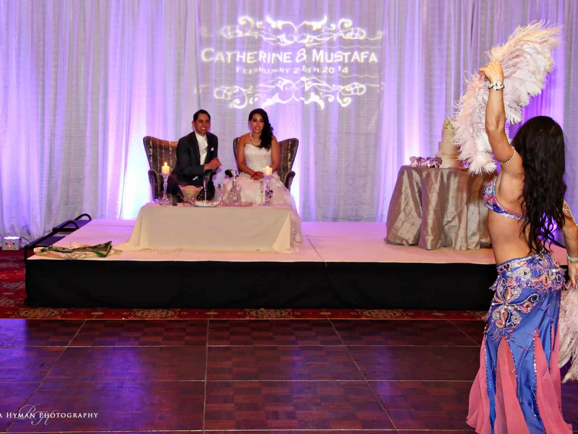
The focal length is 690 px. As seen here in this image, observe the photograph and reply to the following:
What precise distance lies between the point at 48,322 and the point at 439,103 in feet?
17.7

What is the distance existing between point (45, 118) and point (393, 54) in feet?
13.3

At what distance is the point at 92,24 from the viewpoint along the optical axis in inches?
305

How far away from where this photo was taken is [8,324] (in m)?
4.34

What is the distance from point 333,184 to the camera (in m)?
8.18

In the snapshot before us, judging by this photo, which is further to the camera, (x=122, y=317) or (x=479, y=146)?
(x=122, y=317)

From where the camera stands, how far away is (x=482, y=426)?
270 centimetres

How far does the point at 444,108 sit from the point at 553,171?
6.03 metres

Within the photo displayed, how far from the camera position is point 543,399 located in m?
2.44

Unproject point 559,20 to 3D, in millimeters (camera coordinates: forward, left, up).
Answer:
(8081, -3182, 2312)

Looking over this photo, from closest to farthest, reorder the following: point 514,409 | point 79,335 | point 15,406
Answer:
1. point 514,409
2. point 15,406
3. point 79,335

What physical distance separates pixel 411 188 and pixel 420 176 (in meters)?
0.14

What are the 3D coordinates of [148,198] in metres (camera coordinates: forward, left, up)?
(8.12, 1.64, 0.22)

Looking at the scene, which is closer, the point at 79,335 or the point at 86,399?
the point at 86,399

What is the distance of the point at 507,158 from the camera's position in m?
2.37

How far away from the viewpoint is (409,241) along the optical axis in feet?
19.2

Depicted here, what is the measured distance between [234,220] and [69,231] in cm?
244

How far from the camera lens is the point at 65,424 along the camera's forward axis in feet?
9.32

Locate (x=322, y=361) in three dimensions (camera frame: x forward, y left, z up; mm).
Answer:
(3737, -181, -780)

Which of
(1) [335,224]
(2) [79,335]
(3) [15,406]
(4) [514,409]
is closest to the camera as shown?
(4) [514,409]

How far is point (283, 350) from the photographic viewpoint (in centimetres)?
392

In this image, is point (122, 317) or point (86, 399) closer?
point (86, 399)

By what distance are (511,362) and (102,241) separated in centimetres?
392
